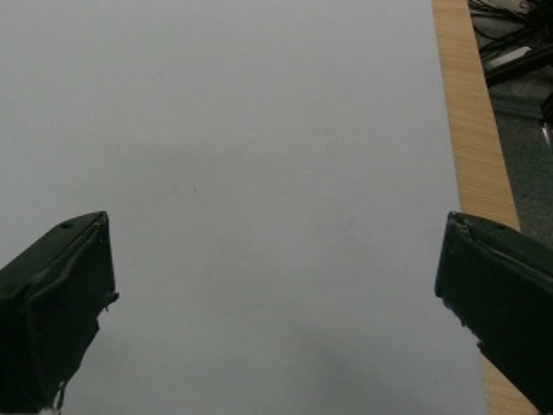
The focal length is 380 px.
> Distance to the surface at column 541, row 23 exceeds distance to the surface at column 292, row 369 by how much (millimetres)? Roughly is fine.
about 1366 mm
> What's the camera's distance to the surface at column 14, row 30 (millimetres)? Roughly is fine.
about 208 mm
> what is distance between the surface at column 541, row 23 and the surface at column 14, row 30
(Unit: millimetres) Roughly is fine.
about 1816 mm
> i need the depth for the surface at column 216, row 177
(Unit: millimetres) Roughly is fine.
about 169 mm
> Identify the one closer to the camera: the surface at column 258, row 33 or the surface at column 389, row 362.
the surface at column 389, row 362
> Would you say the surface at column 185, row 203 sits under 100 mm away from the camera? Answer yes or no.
no
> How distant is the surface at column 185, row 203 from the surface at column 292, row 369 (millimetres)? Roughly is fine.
about 79 mm
